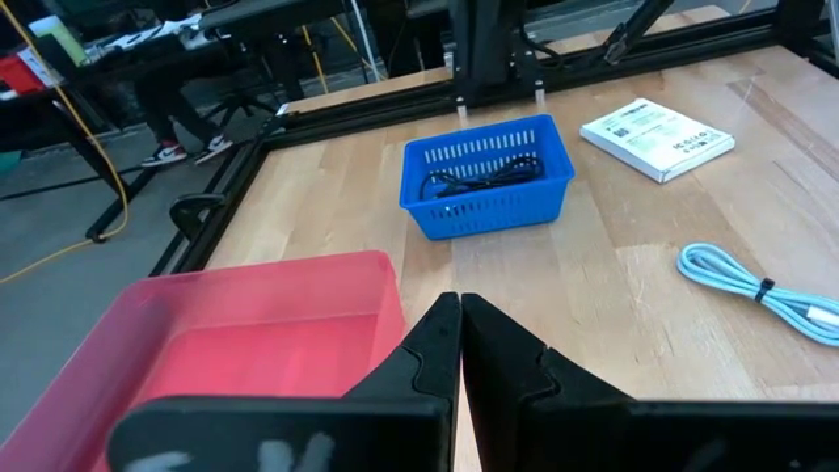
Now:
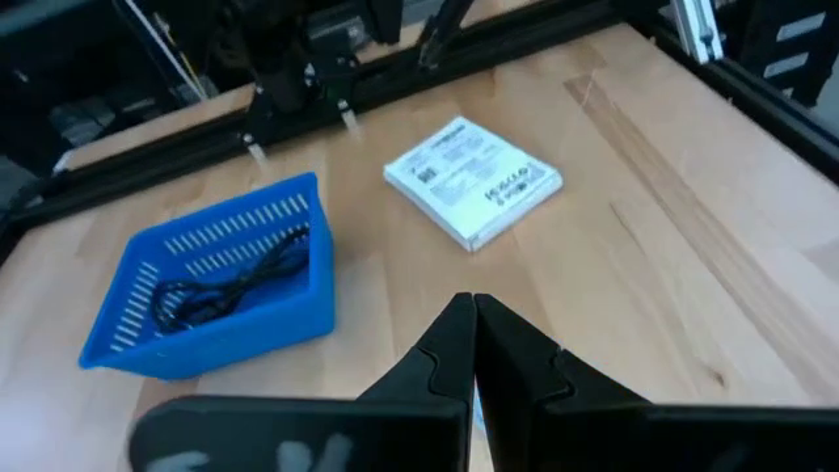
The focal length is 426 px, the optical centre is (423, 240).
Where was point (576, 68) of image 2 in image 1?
[737, 74]
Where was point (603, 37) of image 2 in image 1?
[760, 54]
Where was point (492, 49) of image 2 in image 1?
[663, 55]
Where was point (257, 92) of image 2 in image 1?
[456, 70]
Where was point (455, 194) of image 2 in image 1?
[648, 145]
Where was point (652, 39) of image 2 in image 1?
[806, 58]
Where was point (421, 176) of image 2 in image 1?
[616, 133]
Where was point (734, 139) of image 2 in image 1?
out of view
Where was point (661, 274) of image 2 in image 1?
[821, 203]
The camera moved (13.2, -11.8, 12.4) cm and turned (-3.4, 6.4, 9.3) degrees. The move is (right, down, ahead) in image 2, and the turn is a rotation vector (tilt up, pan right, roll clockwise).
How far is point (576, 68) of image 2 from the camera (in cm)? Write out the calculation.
Same point in image 1: (737, 74)
Lens distortion: small
With the camera's turn undone = (737, 74) rotated by (3.4, -6.4, -9.3) degrees = (646, 13)
Parallax in x = 646 - 576 = 70 px
Pixels from centre = 646 - 423 = 223 px
Depth = (focal length · move right - pixels from centre · move ahead) / parallax = (426 · 13.2 - 223 · 12.4) / 70 = (5623.2 - 2765.2) / 70 = 2858 / 70 = 40.8 cm
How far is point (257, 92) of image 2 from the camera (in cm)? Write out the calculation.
Same point in image 1: (456, 70)
Lens distortion: small
With the camera's turn undone = (456, 70) rotated by (3.4, -6.4, -9.3) degrees = (378, 40)
Parallax in x = 378 - 257 = 121 px
Pixels from centre = 378 - 423 = -45 px
Depth = (focal length · move right - pixels from centre · move ahead) / parallax = (426 · 13.2 - (-45) · 12.4) / 121 = (5623.2 - (-558)) / 121 = 6181.2 / 121 = 51.1 cm
